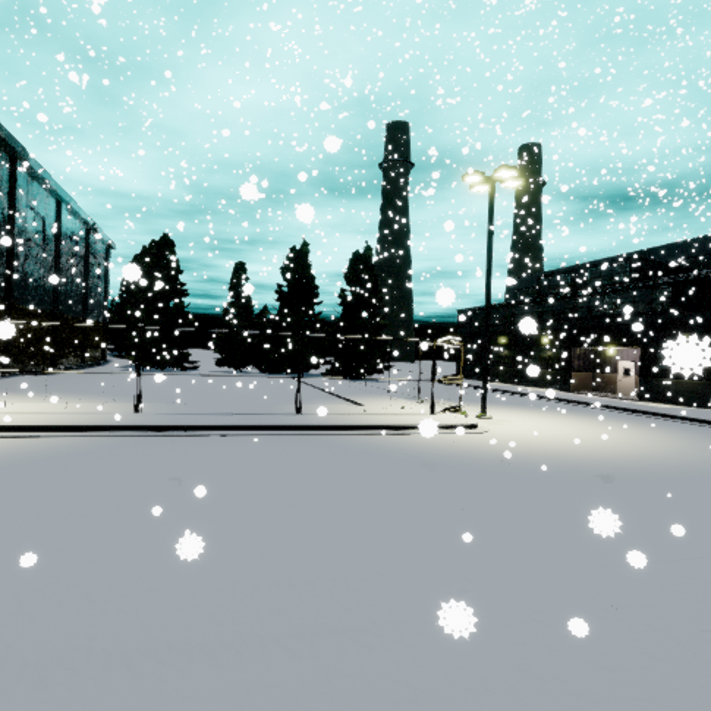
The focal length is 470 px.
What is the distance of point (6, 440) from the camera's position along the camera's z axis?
11798mm

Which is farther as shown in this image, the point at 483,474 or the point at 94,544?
the point at 483,474

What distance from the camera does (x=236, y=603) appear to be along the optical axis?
4800mm

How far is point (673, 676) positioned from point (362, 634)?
264 centimetres

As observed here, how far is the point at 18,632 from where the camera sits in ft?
13.3

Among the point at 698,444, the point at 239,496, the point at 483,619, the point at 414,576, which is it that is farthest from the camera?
the point at 698,444

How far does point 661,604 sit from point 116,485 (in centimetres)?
840

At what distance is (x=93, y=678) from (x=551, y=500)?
792 centimetres

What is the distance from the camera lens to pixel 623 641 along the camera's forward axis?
182 inches

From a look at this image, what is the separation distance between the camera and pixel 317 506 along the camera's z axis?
26.2 feet

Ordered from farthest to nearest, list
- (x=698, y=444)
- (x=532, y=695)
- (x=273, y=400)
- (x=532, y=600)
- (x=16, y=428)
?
1. (x=273, y=400)
2. (x=698, y=444)
3. (x=16, y=428)
4. (x=532, y=600)
5. (x=532, y=695)

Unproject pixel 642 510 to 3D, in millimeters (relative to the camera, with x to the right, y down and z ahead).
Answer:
(5106, 2785, 8747)

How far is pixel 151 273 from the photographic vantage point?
162 feet

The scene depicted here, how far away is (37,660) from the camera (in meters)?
3.73

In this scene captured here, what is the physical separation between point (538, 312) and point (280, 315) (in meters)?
24.2

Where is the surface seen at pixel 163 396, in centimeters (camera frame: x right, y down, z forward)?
(-954, 204, 2263)

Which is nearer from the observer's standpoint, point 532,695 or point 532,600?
point 532,695

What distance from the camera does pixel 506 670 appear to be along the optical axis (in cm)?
406

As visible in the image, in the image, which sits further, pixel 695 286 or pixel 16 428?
pixel 695 286

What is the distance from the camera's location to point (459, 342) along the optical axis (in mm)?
21316

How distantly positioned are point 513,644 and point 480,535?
268 cm

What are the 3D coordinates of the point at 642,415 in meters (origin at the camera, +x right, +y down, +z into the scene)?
(13.97, 2.95, 23.90)

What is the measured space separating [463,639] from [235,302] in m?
46.0
